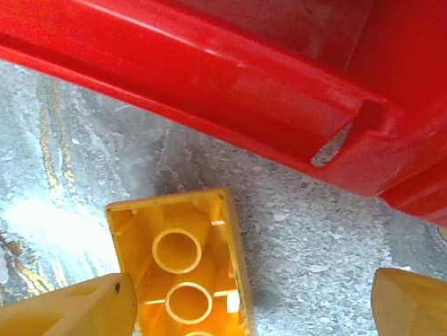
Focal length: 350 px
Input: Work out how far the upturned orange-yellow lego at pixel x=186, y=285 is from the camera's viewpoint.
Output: 10.4 centimetres.
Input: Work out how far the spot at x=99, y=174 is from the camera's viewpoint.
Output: 11.5 centimetres.
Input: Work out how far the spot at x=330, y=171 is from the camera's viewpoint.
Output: 7.2 centimetres.
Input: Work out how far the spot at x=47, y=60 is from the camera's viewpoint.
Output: 7.1 centimetres.
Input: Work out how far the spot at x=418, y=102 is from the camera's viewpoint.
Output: 5.1 centimetres.
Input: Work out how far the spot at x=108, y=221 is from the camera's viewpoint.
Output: 10.2 centimetres.
